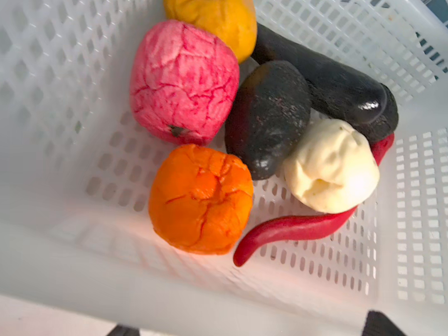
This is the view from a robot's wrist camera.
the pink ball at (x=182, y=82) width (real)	56 millimetres.
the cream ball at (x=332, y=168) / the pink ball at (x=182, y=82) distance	108 millimetres.
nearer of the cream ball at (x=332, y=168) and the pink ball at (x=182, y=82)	The pink ball.
